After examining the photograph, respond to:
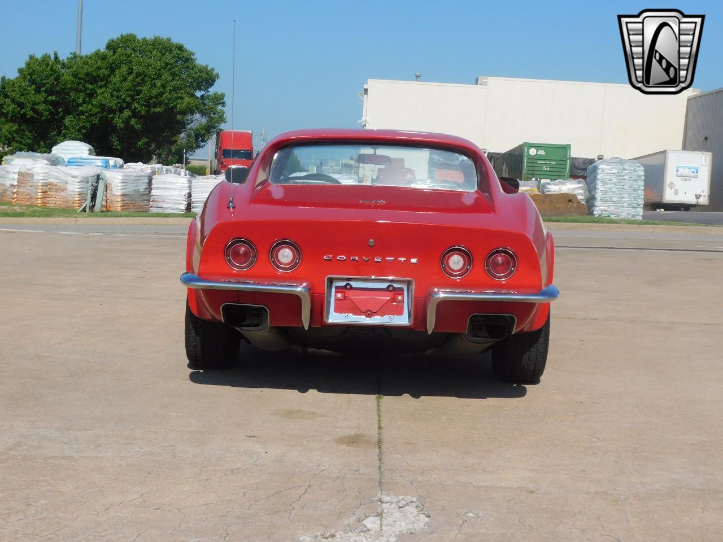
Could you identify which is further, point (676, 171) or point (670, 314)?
point (676, 171)

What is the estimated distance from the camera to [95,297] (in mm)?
7262

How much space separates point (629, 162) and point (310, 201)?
19.9m

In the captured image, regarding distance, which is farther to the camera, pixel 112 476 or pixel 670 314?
pixel 670 314

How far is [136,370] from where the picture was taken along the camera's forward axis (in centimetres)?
492

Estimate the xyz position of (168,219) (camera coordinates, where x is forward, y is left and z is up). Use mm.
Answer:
(17953, 3785, 1003)

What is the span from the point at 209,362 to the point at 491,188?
67.9 inches

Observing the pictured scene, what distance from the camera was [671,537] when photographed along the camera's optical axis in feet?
9.18

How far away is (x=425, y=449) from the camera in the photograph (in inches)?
143

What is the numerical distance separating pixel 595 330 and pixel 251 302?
320 centimetres

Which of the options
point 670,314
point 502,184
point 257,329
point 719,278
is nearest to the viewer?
point 257,329

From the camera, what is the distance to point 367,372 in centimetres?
501

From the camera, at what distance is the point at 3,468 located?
3.26 m

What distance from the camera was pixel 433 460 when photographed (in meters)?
3.49

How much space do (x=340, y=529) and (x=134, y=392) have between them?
1.98 meters

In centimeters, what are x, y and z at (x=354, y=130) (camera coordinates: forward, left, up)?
(513, 4, 79)

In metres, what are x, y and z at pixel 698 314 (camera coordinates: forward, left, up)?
(7.23, -2.66, -0.34)

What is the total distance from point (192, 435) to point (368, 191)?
1.49 metres

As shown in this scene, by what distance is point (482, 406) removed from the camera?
14.4 feet

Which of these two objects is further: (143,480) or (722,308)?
(722,308)

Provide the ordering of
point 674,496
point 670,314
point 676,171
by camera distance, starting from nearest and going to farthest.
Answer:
1. point 674,496
2. point 670,314
3. point 676,171

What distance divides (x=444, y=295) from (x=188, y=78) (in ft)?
206

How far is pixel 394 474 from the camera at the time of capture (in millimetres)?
3307
